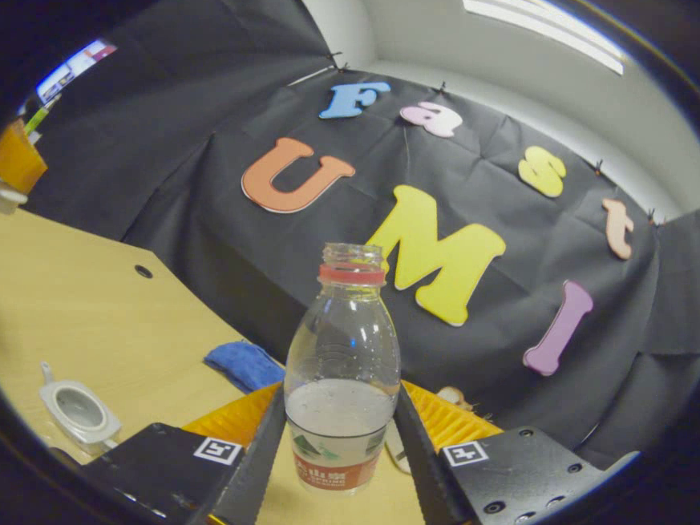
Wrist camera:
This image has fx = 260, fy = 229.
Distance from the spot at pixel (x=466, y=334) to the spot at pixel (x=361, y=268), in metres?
0.57
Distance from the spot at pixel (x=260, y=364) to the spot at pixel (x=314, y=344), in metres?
0.35
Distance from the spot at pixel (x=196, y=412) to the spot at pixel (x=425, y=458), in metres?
0.27
